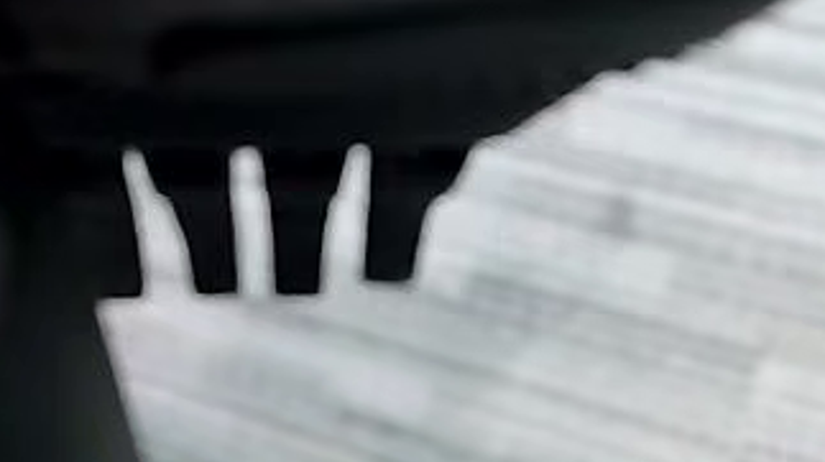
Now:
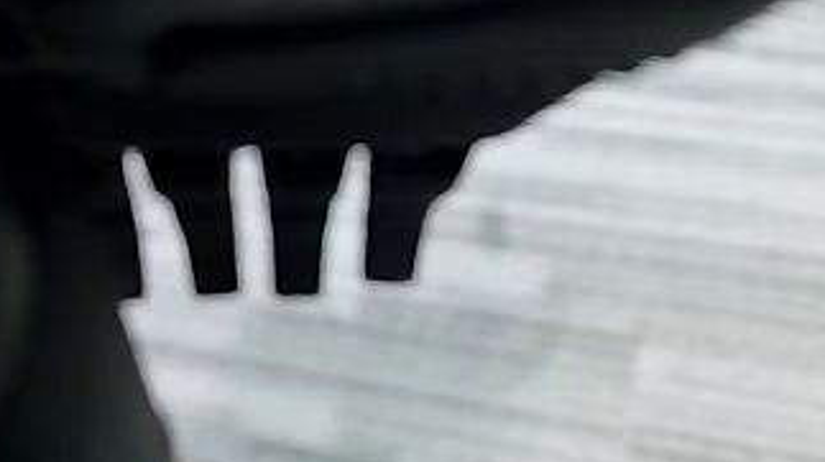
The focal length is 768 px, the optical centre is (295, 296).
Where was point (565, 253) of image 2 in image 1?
[692, 253]
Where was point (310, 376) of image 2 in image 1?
[406, 349]
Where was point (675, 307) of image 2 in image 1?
[805, 324]
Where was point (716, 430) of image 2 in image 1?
out of view
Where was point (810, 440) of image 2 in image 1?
out of view
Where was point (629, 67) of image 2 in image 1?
on the gripper
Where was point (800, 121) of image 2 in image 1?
out of view
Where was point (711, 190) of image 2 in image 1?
out of view
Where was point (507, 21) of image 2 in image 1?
on the gripper
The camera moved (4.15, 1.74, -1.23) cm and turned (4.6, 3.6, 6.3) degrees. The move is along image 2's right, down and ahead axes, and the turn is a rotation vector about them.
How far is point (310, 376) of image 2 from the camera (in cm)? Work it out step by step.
Match in image 1: (406, 349)
Lens distortion: small
With the camera's turn undone = (406, 349) rotated by (-4.6, -3.6, -6.3) degrees = (366, 401)
Shift in x = 366 - 310 = 56 px
Pixels from centre = 366 - 295 = 71 px
Depth = (focal length * move right - pixels from centre * move ahead) / shift = (768 * 4.15 - 71 * (-1.23)) / 56 = (3187.2 - (-87.33)) / 56 = 3274.53 / 56 = 58.5 cm
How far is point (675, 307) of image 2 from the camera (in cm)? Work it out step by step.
Match in image 1: (805, 324)
Lens distortion: small
With the camera's turn undone = (805, 324) rotated by (-4.6, -3.6, -6.3) degrees = (743, 332)
Shift in x = 743 - 675 = 68 px
Pixels from centre = 743 - 295 = 448 px
Depth = (focal length * move right - pixels from centre * move ahead) / shift = (768 * 4.15 - 448 * (-1.23)) / 68 = (3187.2 - (-551.04)) / 68 = 3738.24 / 68 = 55.0 cm
